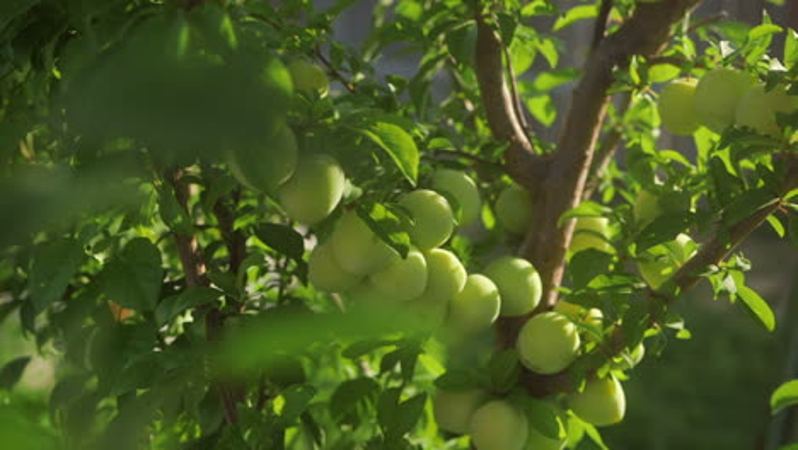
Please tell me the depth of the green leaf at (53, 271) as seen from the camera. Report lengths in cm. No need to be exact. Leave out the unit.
82

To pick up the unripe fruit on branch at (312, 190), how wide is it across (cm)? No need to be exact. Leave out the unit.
4

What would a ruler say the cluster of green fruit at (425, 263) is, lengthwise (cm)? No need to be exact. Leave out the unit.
15

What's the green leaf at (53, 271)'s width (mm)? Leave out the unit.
24

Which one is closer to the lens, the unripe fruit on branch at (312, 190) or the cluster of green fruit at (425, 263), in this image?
unripe fruit on branch

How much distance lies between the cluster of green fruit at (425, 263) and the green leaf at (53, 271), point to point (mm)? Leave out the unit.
246

